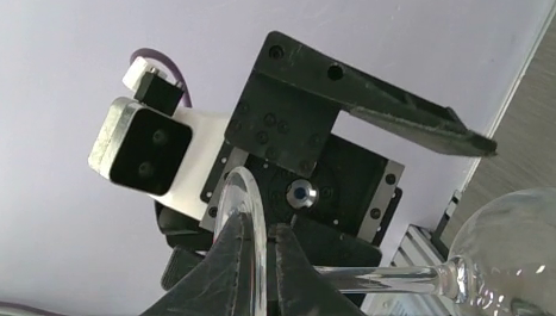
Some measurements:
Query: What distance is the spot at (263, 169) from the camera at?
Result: 26.9 cm
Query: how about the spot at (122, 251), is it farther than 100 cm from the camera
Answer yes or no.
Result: no
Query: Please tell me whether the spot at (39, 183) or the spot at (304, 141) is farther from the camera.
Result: the spot at (39, 183)
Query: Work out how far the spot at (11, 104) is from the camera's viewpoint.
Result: 66.8 cm
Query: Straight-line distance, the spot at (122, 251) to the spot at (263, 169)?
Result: 57.2 cm
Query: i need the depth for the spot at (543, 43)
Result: 66.2 cm
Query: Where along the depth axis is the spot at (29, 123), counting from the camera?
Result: 68.1 cm
